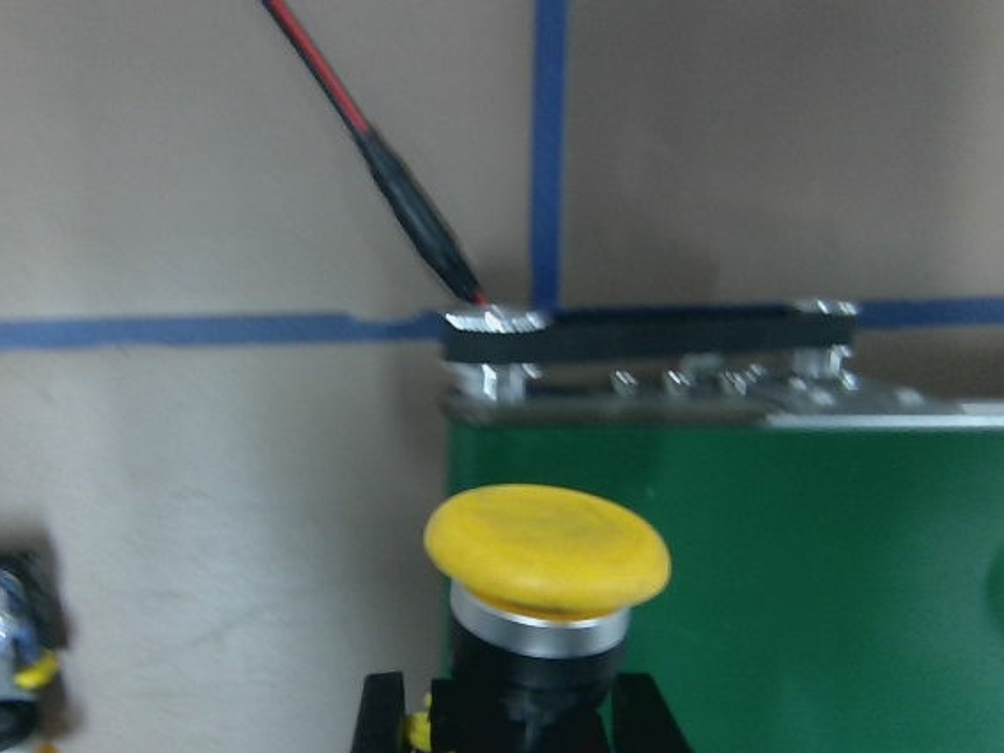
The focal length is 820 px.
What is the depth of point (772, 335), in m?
0.251
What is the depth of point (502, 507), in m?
0.140
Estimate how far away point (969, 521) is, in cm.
22.6
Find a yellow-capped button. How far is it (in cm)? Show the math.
Pixel: (540, 550)
Opposite edges: (426, 542), (668, 561)
Apparent size = sqrt((668 - 426)**2 + (561 - 542)**2) = 243 px
True size ~ 3.9 cm
Depth = focal length * true size / apparent size = 820 * 3.9 / 243 = 13.2 cm
